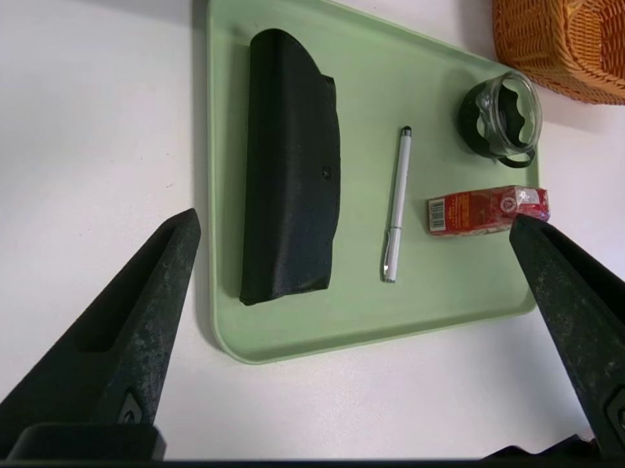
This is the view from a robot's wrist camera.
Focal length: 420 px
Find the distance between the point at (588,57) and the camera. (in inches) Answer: 21.8 inches
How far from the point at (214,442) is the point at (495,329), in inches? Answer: 12.0 inches
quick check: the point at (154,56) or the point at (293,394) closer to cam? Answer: the point at (154,56)
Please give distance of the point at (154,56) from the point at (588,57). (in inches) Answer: 22.3 inches
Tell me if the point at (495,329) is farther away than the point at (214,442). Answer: yes
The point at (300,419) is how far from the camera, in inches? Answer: 12.0 inches
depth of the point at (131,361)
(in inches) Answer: 3.0 inches
